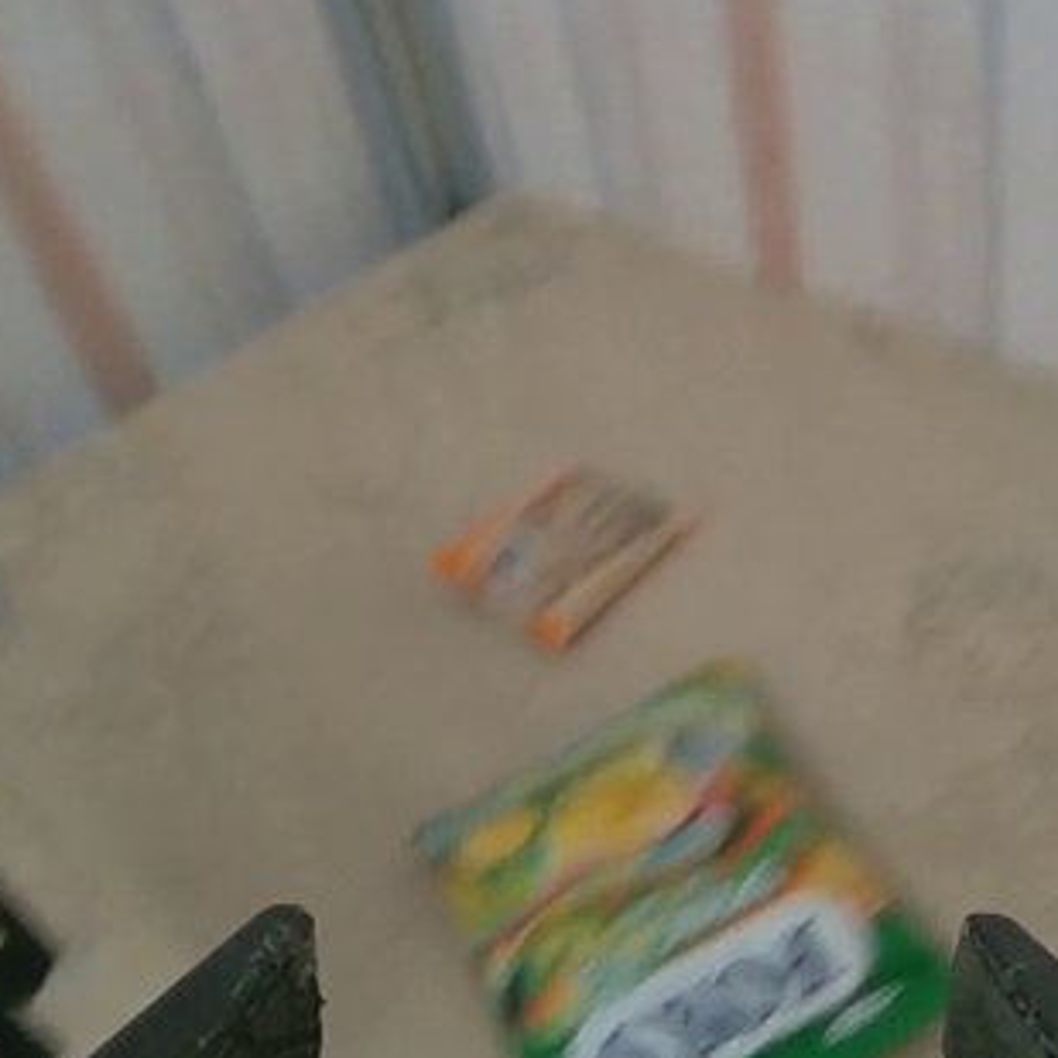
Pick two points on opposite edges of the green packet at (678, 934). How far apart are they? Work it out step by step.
True size ~ 12.0 cm
Edges: (510, 1030), (841, 843)
Size in pixels = sqrt((841 - 510)**2 + (1030 - 843)**2) = 380 px
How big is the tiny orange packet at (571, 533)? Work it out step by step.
True size ~ 8.6 cm
Edges: (490, 612), (624, 484)
Size in pixels = sqrt((624 - 490)**2 + (612 - 484)**2) = 185 px
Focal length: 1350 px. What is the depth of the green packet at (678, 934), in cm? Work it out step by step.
Distance = focal length * true size / size in pixels = 1350 * 12.0 / 380 = 42.6 cm
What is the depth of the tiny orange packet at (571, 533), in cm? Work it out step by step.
Distance = focal length * true size / size in pixels = 1350 * 8.6 / 185 = 62.8 cm
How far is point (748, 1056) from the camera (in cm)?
39.9
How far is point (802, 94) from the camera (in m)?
0.666
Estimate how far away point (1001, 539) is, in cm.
56.4
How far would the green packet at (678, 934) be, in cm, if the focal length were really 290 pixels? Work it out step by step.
Distance = focal length * true size / size in pixels = 290 * 12.0 / 380 = 9.2 cm
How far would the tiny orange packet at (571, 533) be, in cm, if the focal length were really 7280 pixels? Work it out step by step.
Distance = focal length * true size / size in pixels = 7280 * 8.6 / 185 = 338.4 cm
